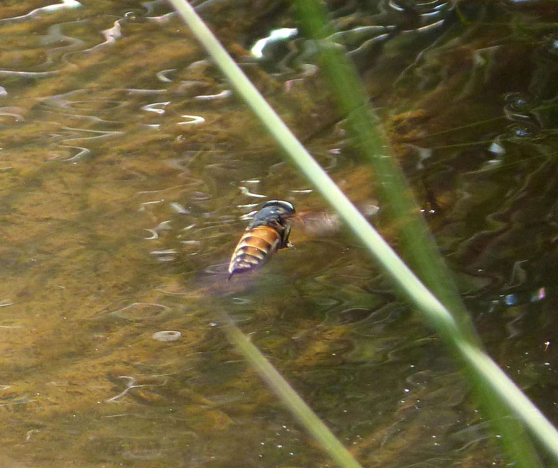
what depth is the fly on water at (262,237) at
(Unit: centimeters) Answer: About 20.0 cm
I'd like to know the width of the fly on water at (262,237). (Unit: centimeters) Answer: About 0.8 cm
